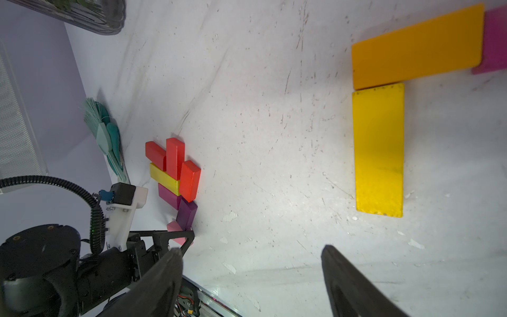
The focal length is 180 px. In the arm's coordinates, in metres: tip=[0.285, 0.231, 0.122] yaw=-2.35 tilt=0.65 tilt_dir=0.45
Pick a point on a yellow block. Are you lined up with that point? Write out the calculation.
Yellow block: at (379, 151)
Spot straight below the gripper: (314, 185)
Offset right in the image ≈ 0.047 m
Offset up in the image ≈ 0.042 m
Image right, in the arm's axes = (cos(yaw), sin(yaw)) = (cos(-2.35), sin(-2.35)) = (-0.703, -0.711)
Image up, in the arm's axes = (-sin(yaw), cos(yaw)) = (0.711, -0.703)
Move = offset right · image right + offset up · image up = 0.047 · (-0.703, -0.711) + 0.042 · (0.711, -0.703) = (-0.003, -0.063) m
Goal = tip + move = (0.285, 0.231) + (-0.003, -0.063) = (0.282, 0.168) m
Length of the move = √((-0.003)² + (-0.063)²) = 0.063 m
Lined up (within 0.02 m)? 0.063 ≥ 0.02, so no
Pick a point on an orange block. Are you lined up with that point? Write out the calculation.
Orange block: at (416, 47)
Spot straight below the gripper: (314, 185)
Offset right in the image ≈ 0.057 m
Offset up in the image ≈ 0.104 m
Image right, in the arm's axes = (cos(yaw), sin(yaw)) = (cos(-2.35), sin(-2.35)) = (-0.703, -0.711)
Image up, in the arm's axes = (-sin(yaw), cos(yaw)) = (0.711, -0.703)
Move = offset right · image right + offset up · image up = 0.057 · (-0.703, -0.711) + 0.104 · (0.711, -0.703) = (0.034, -0.114) m
Goal = tip + move = (0.285, 0.231) + (0.034, -0.114) = (0.319, 0.117) m
Length of the move = √(0.034² + (-0.114)²) = 0.119 m
Lined up (within 0.02 m)? 0.119 ≥ 0.02, so no
